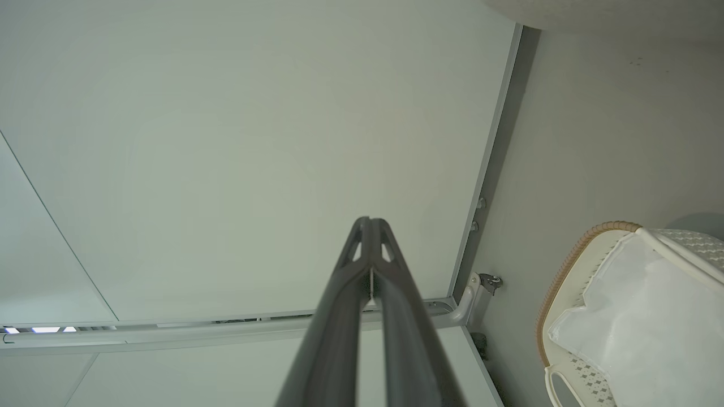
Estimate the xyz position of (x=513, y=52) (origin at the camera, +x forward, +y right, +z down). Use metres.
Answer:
(0.620, 0.344, -0.340)

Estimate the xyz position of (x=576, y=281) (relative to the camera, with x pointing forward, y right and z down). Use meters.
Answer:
(0.415, 0.326, 0.121)

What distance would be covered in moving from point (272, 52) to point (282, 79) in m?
0.057

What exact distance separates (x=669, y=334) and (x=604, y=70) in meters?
0.432

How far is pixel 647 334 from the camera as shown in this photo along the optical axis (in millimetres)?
374

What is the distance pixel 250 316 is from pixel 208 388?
274 millimetres

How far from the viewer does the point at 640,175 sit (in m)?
0.428

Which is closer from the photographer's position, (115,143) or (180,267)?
(115,143)

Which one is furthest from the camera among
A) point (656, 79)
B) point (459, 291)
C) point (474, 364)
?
point (459, 291)

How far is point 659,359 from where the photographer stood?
0.354 meters

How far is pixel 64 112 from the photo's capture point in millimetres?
576

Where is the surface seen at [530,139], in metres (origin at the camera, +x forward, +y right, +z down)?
(0.675, 0.412, -0.154)

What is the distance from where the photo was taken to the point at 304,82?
0.617 metres

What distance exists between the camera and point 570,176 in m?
0.564

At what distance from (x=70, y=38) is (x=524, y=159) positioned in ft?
3.388

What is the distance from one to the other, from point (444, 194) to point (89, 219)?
0.959 meters

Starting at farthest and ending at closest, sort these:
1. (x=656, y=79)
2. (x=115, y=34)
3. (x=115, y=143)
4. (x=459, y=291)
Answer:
(x=459, y=291) → (x=115, y=143) → (x=115, y=34) → (x=656, y=79)

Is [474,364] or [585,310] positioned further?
[474,364]

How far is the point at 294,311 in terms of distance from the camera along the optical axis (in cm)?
96.4

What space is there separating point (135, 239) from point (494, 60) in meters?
1.028

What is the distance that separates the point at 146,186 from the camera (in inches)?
26.85

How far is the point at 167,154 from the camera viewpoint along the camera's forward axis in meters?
0.651
